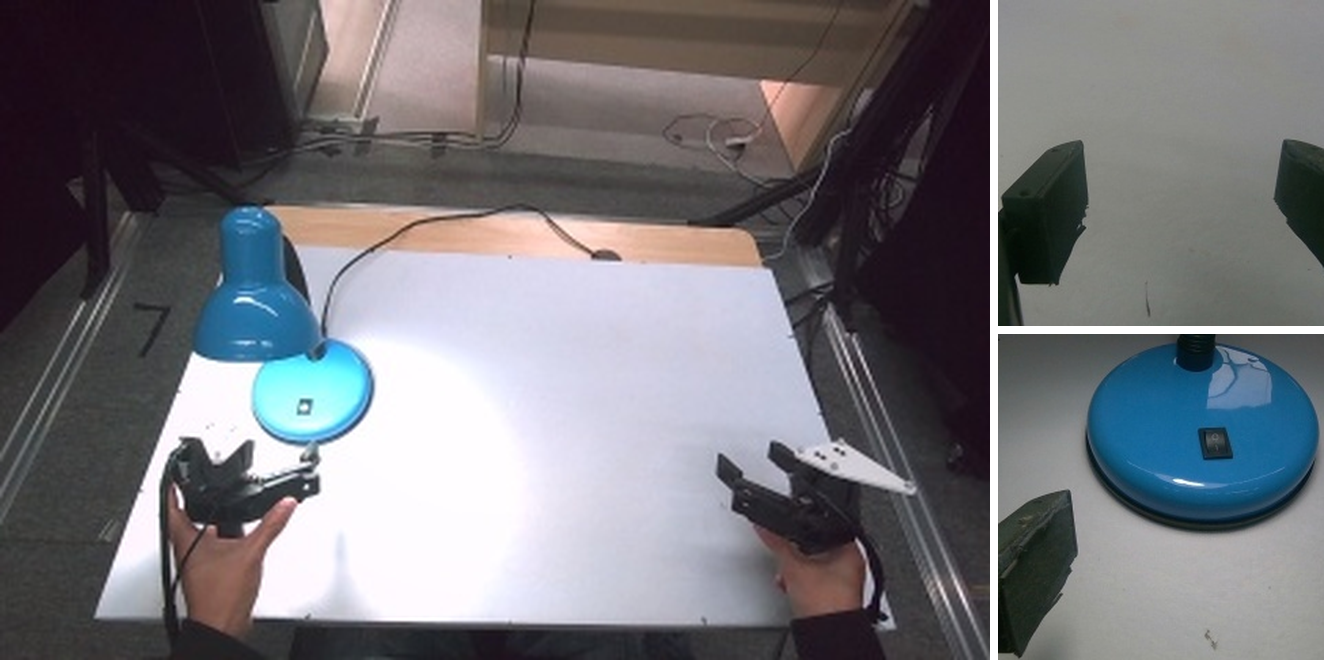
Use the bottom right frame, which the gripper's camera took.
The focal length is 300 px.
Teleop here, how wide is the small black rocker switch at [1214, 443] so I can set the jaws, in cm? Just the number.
1.4
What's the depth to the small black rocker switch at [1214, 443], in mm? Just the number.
151
